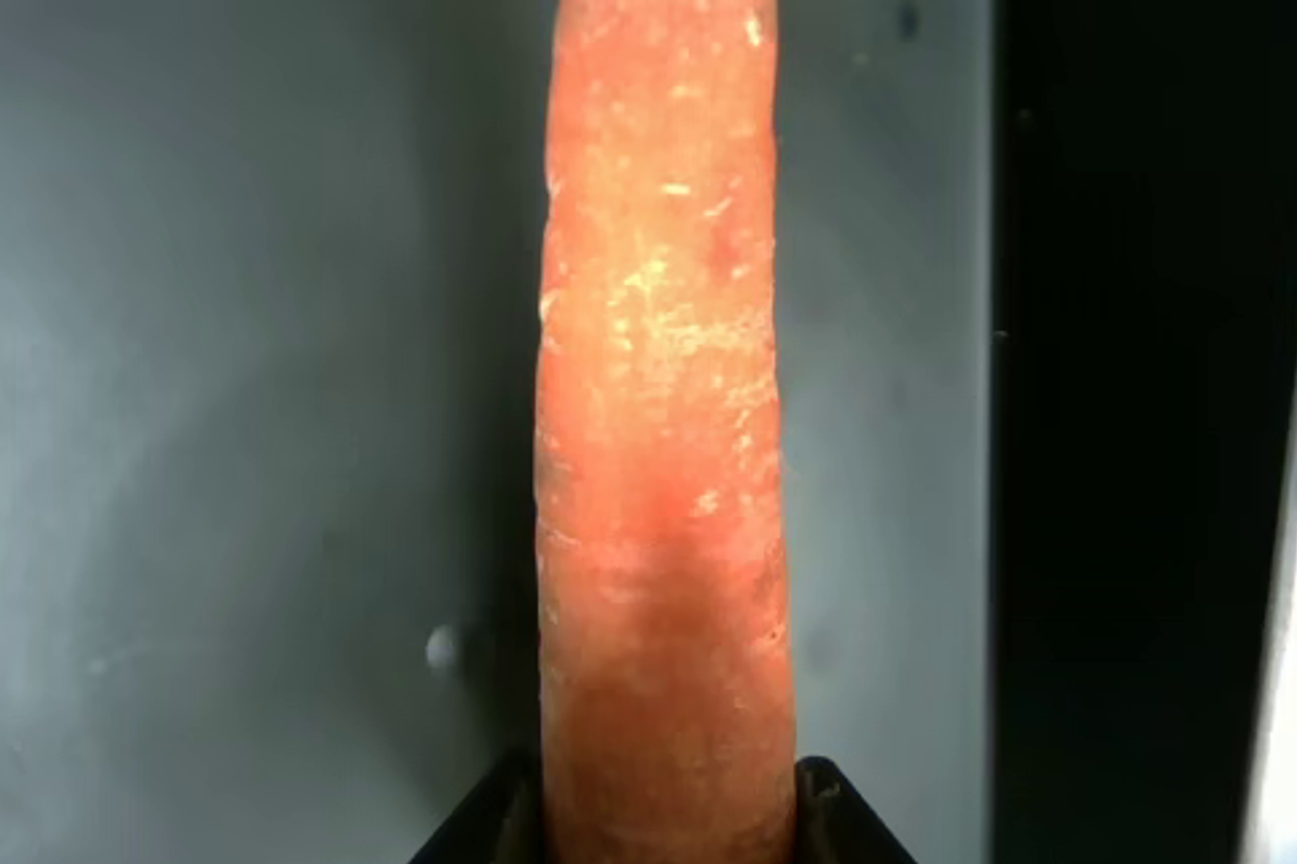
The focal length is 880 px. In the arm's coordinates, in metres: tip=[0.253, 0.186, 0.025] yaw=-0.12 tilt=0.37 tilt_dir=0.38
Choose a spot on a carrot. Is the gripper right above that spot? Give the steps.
Carrot: pixel (657, 405)
Where the gripper would land: (661, 796)
Error right in the image ≈ -0.002 m
Error up in the image ≈ 0.044 m
Image right, in the arm's axes = (cos(yaw), sin(yaw)) = (cos(-0.12), sin(-0.12)) = (0.993, -0.120)
Image up, in the arm's axes = (-sin(yaw), cos(yaw)) = (0.120, 0.993)
Move = error right × image right + error up × image up = -0.002 × (0.993, -0.120) + 0.044 × (0.120, 0.993) = (0.003, 0.044) m
Goal = tip + move = (0.253, 0.186) + (0.003, 0.044) = (0.256, 0.230) m
Length of the move = √(0.003² + 0.044²) = 0.044 m
Lined up (within 0.02 m)? 0.044 ≥ 0.02, so no
